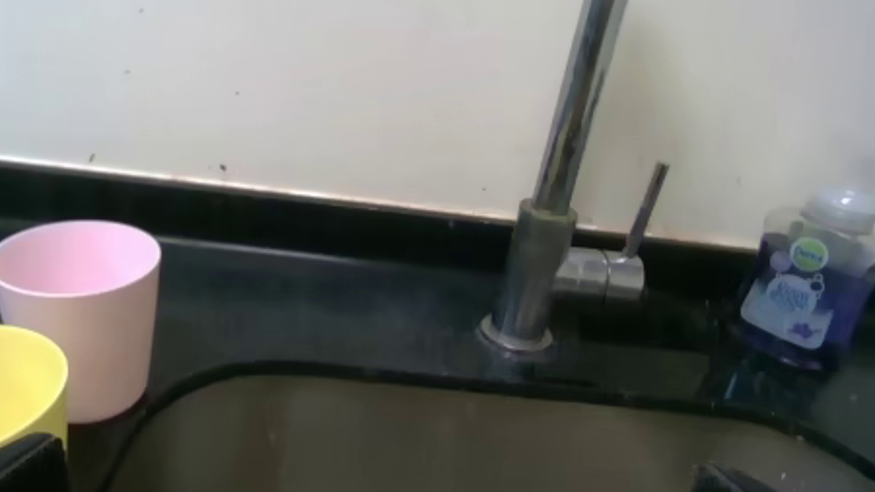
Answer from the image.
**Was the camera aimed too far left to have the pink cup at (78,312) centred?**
no

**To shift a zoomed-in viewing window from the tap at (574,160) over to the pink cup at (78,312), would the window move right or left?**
left

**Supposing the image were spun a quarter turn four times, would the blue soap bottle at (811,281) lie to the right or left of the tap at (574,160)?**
right

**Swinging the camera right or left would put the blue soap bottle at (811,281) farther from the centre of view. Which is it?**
left

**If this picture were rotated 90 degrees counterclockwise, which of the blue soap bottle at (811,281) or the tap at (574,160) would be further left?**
the tap

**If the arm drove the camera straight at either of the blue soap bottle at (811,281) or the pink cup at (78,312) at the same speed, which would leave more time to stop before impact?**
the blue soap bottle

